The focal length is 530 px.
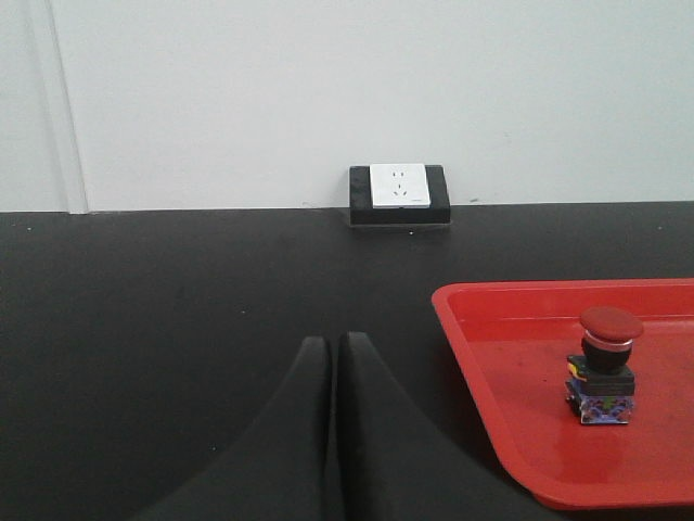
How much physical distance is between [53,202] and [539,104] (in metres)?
0.780

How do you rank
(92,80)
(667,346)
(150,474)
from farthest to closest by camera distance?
(92,80), (667,346), (150,474)

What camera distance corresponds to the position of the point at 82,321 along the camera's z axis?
0.535 metres

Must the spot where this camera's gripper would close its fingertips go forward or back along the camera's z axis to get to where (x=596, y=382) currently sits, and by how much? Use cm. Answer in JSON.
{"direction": "forward", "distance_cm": 24.5}

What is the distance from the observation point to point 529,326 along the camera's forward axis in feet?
1.649

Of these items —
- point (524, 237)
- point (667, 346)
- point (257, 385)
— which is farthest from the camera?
point (524, 237)

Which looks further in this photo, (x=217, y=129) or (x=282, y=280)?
(x=217, y=129)

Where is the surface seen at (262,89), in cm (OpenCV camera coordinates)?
(-11.1, -22.3, 80.8)

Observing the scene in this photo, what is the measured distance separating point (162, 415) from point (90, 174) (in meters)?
0.571

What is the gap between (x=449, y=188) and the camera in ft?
2.847

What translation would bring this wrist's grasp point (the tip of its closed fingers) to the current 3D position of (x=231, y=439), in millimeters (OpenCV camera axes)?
(-74, 111, 255)

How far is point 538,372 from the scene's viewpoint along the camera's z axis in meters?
0.433

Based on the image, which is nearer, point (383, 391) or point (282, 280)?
point (383, 391)

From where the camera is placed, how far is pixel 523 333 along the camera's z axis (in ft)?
1.607

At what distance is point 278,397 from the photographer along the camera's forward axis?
8.9 cm

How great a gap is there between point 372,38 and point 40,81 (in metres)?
0.495

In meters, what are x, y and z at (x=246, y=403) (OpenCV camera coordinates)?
(-0.069, 0.127, 0.412)

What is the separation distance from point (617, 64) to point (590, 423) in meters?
0.622

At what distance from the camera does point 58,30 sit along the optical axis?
774mm

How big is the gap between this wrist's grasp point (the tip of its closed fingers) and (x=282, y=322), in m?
0.410

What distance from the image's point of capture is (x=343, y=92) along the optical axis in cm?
81.2

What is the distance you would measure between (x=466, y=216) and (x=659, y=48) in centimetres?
37.0

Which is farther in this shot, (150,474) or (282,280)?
(282,280)

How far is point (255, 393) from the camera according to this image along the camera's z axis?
42.2 centimetres

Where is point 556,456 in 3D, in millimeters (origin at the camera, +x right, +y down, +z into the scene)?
(142, 142, 349)

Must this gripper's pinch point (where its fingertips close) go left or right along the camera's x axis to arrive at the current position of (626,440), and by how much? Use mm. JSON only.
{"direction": "right", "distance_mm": 194}

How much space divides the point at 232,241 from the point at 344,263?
6.78 inches
